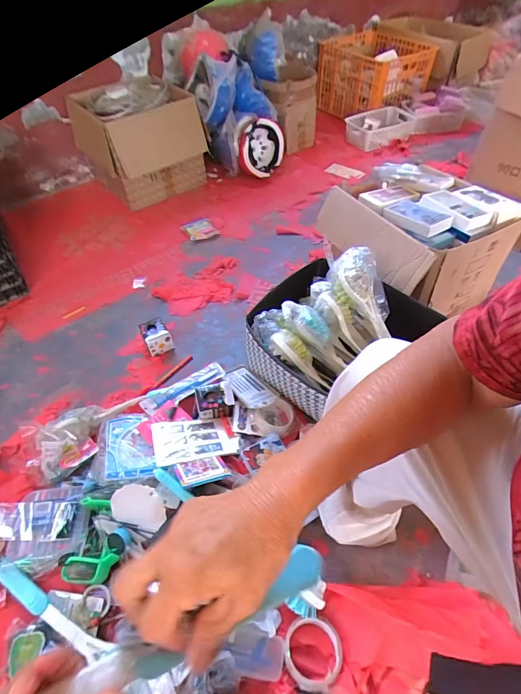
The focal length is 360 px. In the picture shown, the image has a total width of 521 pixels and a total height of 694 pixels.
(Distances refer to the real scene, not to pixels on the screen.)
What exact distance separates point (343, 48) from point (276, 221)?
131.2cm

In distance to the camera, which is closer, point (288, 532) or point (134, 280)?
point (288, 532)

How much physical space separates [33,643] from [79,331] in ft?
2.306

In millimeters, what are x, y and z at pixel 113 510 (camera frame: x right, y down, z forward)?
(-271, 300, 655)

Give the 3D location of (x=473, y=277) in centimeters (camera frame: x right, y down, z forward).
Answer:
(50.9, -16.6, 85.5)

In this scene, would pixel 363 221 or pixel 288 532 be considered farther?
pixel 363 221

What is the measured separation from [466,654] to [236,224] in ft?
4.027

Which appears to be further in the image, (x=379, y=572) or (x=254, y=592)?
(x=379, y=572)

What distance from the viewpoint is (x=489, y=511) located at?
311 mm

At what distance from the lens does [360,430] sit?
26.0cm

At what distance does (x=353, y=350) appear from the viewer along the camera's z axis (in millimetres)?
783

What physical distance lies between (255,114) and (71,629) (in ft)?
5.208

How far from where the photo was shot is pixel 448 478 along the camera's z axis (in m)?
0.338

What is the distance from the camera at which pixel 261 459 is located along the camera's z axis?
708 mm

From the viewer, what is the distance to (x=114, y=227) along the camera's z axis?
52.09 inches

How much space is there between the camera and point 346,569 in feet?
2.081

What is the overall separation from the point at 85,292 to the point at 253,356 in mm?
654

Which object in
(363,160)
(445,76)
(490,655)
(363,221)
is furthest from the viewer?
(445,76)

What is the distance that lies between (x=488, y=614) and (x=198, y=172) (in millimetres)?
1582

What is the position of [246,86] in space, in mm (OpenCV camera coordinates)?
(-55, -1003, 1374)

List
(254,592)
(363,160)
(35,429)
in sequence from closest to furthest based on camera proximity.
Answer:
(254,592) < (35,429) < (363,160)

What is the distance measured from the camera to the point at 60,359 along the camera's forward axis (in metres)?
0.967

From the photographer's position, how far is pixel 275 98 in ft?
4.743
